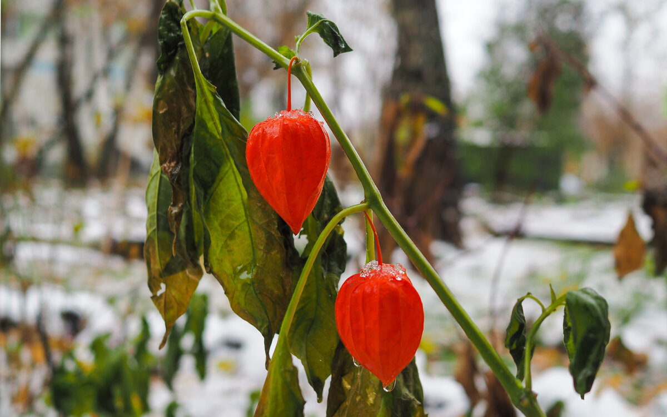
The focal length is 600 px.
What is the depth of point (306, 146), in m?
0.255
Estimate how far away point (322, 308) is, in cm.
28.8
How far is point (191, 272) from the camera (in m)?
0.304
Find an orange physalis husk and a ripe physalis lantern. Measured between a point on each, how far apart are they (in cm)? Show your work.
Orange physalis husk: at (379, 318), depth ~ 25.1 cm
Ripe physalis lantern: at (289, 160), depth ~ 25.2 cm
Difference in the image plane ~ 7.6 cm
Depth difference = 25.2 - 25.1 = 0.1 cm
Total distance = sqrt(difference in the image plane**2 + depth difference**2) = sqrt(7.6**2 + 0.1**2) = 7.6 cm
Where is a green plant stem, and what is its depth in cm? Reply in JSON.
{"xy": [312, 261], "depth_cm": 25.2}
